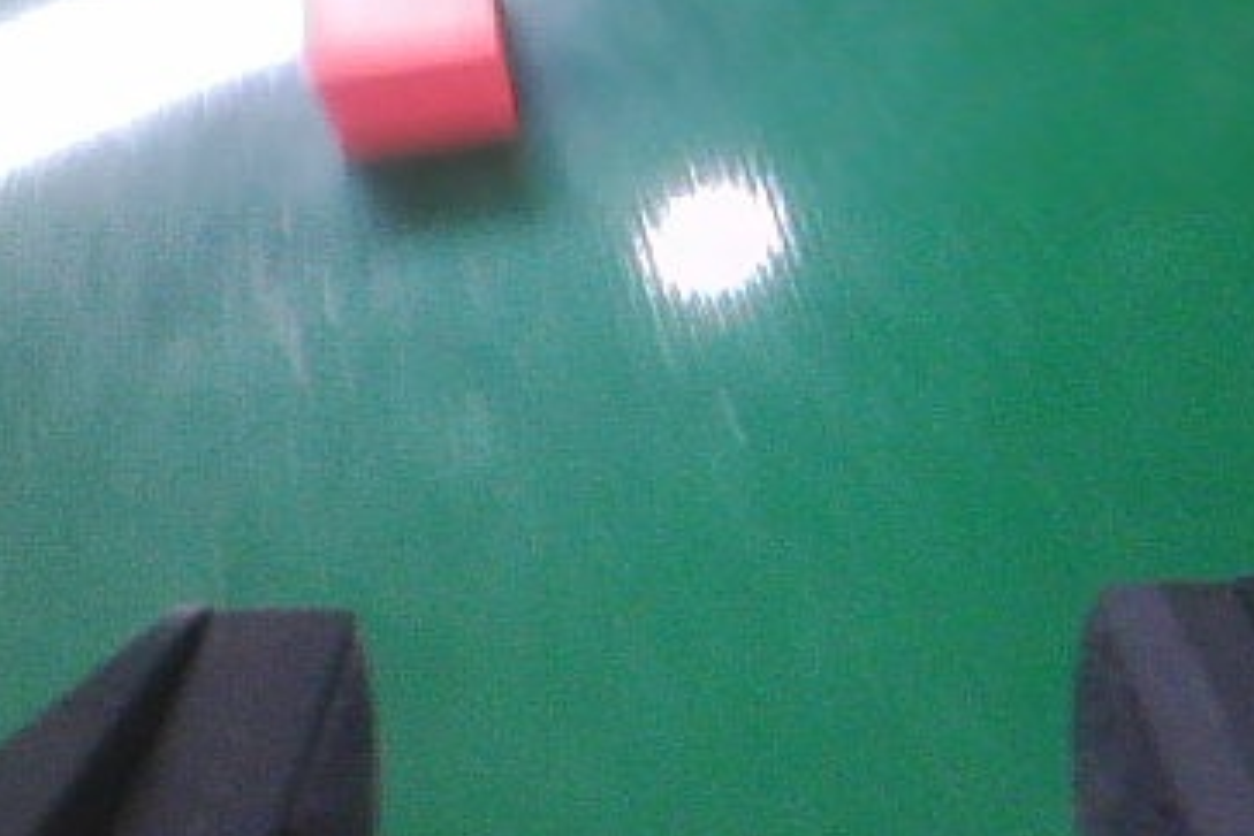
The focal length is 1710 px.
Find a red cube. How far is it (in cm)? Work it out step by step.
Pixel: (405, 32)
Endpoints: (305, 46), (503, 15)
Apparent size = √((503 - 305)² + (46 - 15)²) = 200 px
Real size ≈ 3.7 cm
Distance = focal length · real size / apparent size = 1710 · 3.7 / 200 = 31.6 cm
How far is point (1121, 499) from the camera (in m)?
0.315
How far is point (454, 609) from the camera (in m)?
0.309
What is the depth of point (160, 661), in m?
0.103
